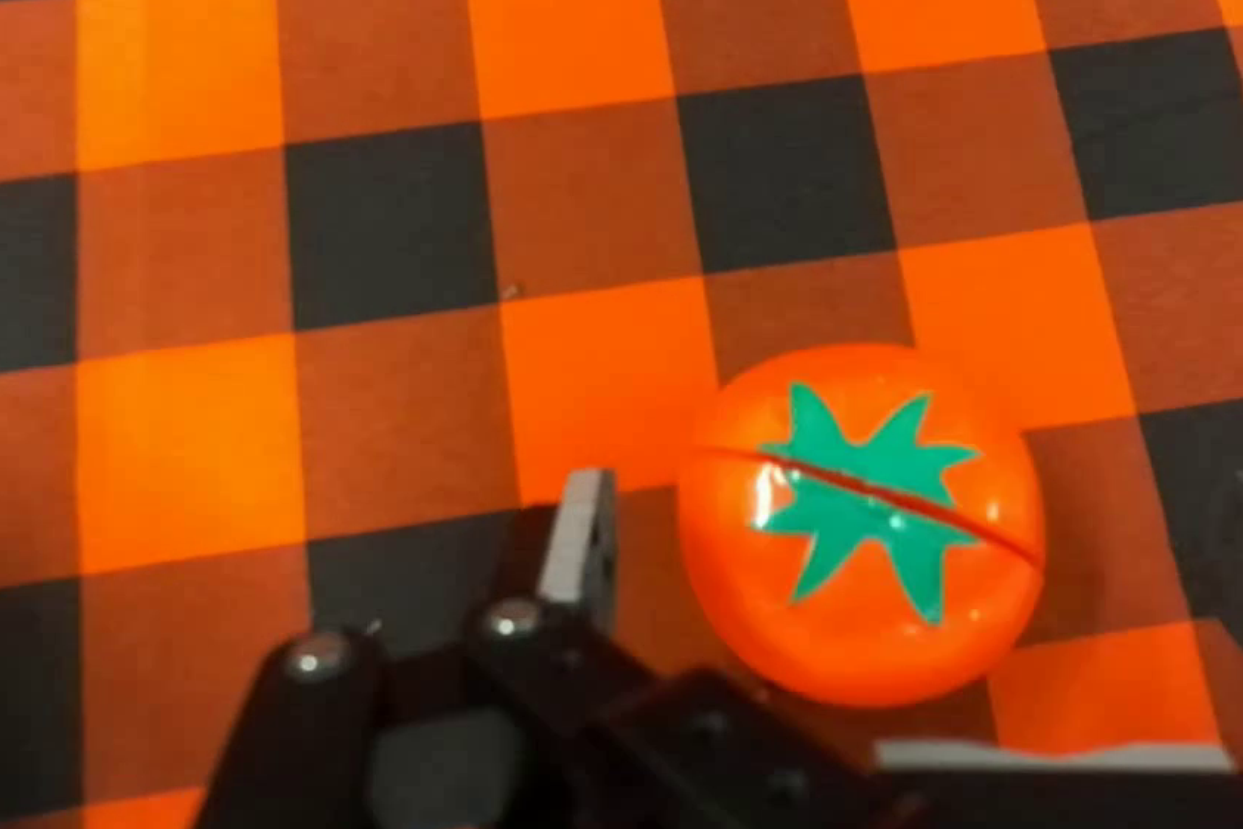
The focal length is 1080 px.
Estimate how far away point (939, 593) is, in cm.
16.3
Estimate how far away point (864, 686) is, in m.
0.166
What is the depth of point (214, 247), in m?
0.215
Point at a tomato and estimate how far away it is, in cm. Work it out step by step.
Pixel: (857, 478)
Opposite edges: (680, 525), (1041, 525)
Size in pixels = 1041 - 680 = 361 px
True size ≈ 5.7 cm
Depth = focal length * true size / size in pixels = 1080 * 5.7 / 361 = 17.1 cm
